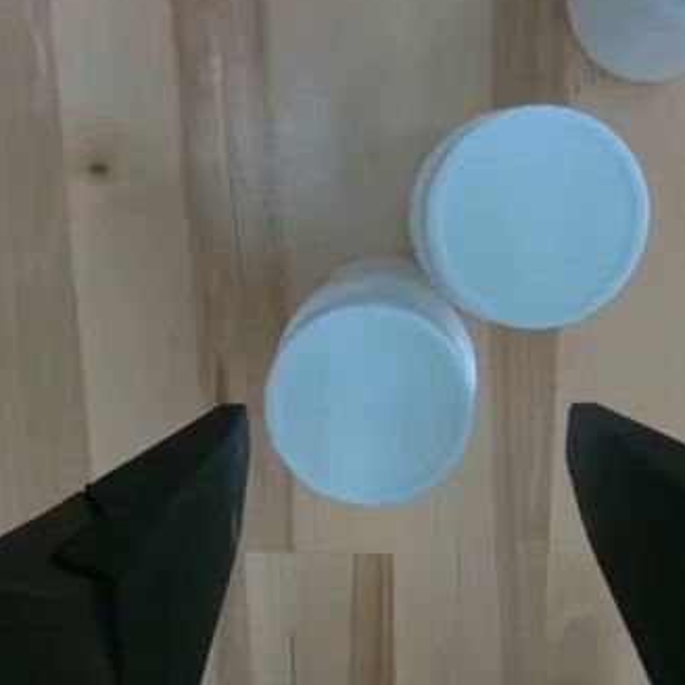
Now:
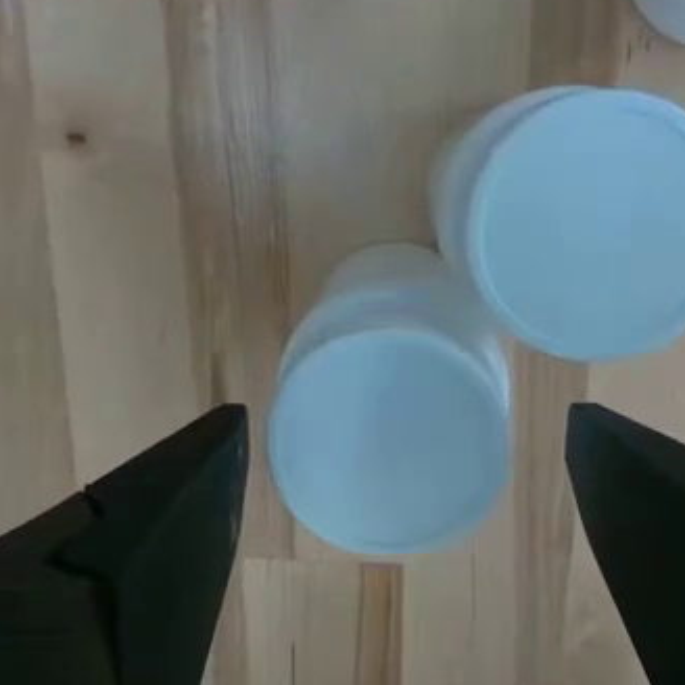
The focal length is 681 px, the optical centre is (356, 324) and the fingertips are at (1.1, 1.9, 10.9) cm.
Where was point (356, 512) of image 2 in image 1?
[343, 462]
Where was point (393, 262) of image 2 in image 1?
[376, 264]
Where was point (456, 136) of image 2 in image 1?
[426, 155]
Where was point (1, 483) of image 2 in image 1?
[21, 481]
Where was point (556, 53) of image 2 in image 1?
[513, 86]
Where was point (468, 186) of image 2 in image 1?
[428, 185]
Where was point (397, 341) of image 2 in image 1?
[376, 315]
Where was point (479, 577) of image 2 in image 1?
[464, 565]
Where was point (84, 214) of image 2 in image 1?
[104, 235]
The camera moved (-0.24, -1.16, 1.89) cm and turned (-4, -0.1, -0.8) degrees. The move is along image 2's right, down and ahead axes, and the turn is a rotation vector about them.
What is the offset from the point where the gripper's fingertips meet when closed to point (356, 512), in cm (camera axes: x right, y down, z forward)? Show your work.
Match in image 1: (343, 462)
Lens distortion: small
Without the rotation = (343, 462) rotated by (4, 0.1, 0.8) degrees = (343, 413)
Disparity in y = 413 - 512 = -99 px
Pixels from centre = 413 - 324 = 89 px
Depth = (focal length * move down - pixels from centre * move ahead) / disparity = (681 * (-1.16) - 89 * 1.89) / (-99) = (-789.96 - 168.21) / (-99) = -958.17 / (-99) = 9.7 cm
Right of the camera = (x - centre x) * depth / focal length = (356 - 356) * 9.7 / 681 = 0.0 cm
Down from the camera = (y - centre y) * depth / focal length = (512 - 324) * 9.7 / 681 = 2.7 cm
From the fingertips = (right, down, depth) - fingertips = (0.0, 2.7, 9.7) - (1.1, 1.9, 10.9) = (-1.1, 0.8, -1.2) cm
Is that point where the fingertips would close? yes
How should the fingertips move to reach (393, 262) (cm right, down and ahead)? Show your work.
Match in image 1: (376, 264)
Lens distortion: small
Without the rotation = (376, 264) rotated by (4, 0.1, 0.8) degrees = (379, 216)
Disparity in y = 216 - 262 = -46 px
Pixels from centre = 216 - 324 = -108 px
Depth = (focal length * move down - pixels from centre * move ahead) / disparity = (681 * (-1.16) - (-108) * 1.89) / (-46) = (-789.96 - (-204.12)) / (-46) = -585.84 / (-46) = 12.7 cm
Right of the camera = (x - centre x) * depth / focal length = (393 - 356) * 12.7 / 681 = 0.7 cm
Down from the camera = (y - centre y) * depth / focal length = (262 - 324) * 12.7 / 681 = -1.2 cm
From the fingertips = (right, down, depth) - fingertips = (0.7, -1.2, 12.7) - (1.1, 1.9, 10.9) = (-0.4, -3.1, 1.8) cm
Is that point where the fingertips would close? no
